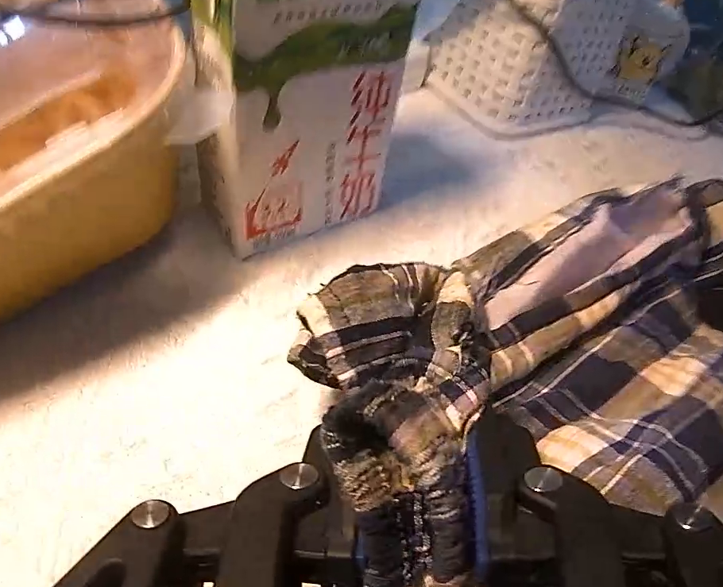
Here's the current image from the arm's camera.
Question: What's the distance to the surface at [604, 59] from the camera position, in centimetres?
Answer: 24.4 centimetres

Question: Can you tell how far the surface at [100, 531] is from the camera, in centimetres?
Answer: 10.8 centimetres

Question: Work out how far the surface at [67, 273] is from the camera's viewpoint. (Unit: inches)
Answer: 5.5 inches

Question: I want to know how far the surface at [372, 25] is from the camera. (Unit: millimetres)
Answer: 134 millimetres

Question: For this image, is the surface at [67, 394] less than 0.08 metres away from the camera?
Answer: No

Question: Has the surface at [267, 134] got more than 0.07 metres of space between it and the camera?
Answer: Yes

